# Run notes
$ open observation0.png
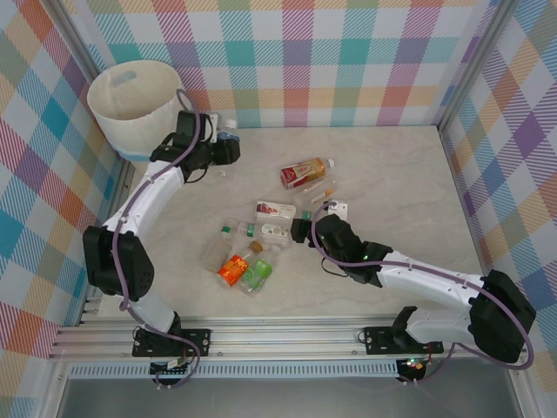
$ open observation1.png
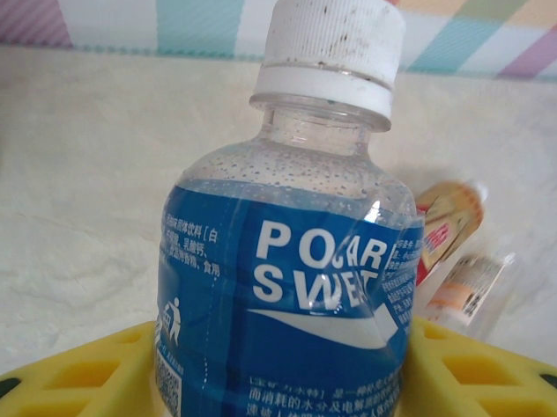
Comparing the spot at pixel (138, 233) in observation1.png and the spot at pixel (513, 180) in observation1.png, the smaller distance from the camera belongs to the spot at pixel (138, 233) in observation1.png.
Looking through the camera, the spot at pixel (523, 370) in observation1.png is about 6.5 cm away.
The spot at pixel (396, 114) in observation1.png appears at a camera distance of 45.4 cm.
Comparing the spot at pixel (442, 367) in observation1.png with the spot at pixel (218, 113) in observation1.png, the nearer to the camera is the spot at pixel (442, 367) in observation1.png.
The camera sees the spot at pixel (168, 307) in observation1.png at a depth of 6.6 cm.
